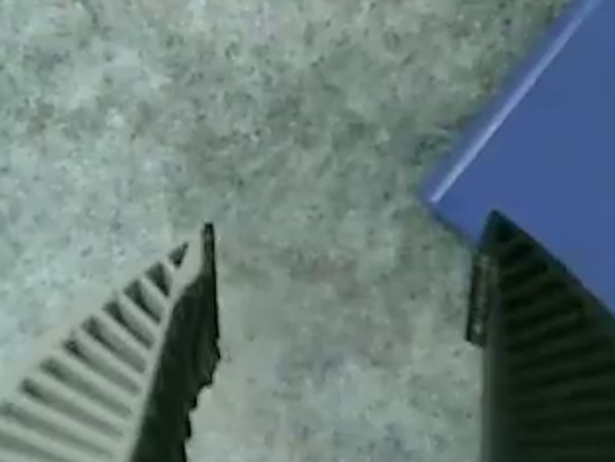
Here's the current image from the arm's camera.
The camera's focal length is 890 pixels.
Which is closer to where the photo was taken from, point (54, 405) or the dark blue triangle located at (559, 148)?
point (54, 405)
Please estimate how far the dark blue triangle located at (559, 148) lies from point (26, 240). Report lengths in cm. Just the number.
8.3
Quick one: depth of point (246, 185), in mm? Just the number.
141
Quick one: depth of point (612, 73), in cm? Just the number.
13.4
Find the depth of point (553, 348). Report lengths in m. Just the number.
0.097
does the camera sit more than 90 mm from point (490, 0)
Yes.
